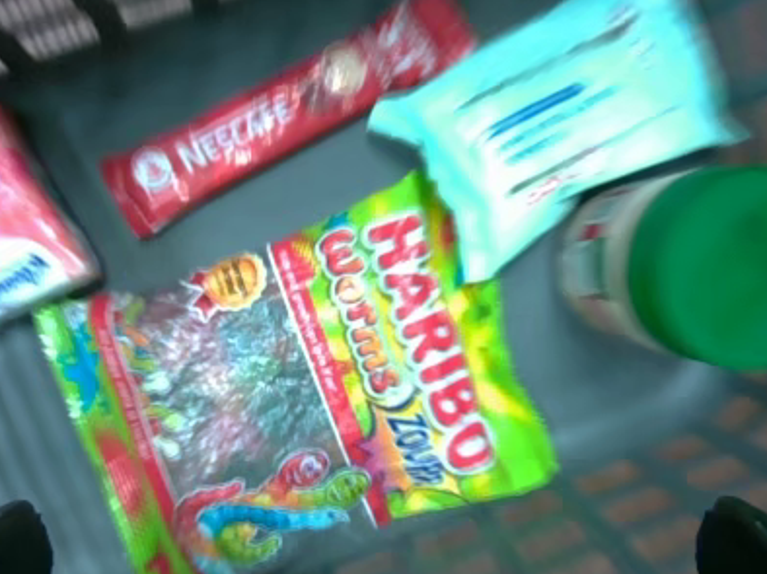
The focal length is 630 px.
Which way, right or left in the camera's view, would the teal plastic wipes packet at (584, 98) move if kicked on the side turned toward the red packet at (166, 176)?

right

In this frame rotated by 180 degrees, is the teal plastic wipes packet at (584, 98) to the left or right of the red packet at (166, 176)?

left

